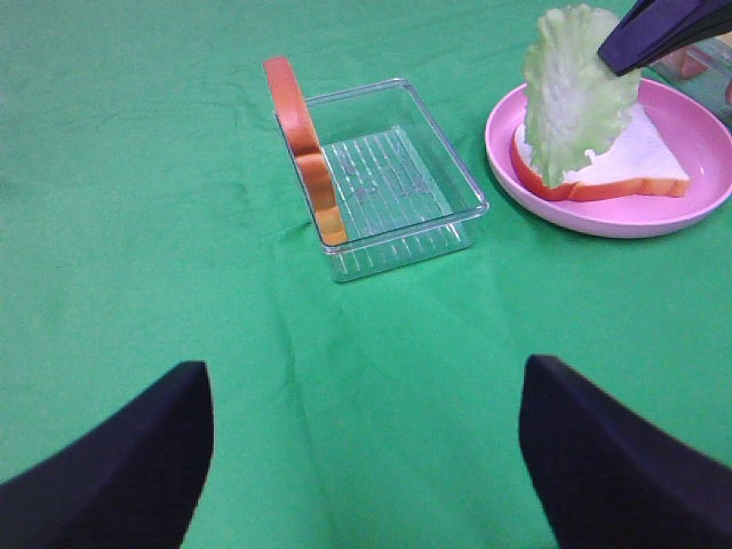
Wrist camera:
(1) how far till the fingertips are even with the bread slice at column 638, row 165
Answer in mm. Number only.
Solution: 372
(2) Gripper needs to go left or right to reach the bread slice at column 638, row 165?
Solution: right
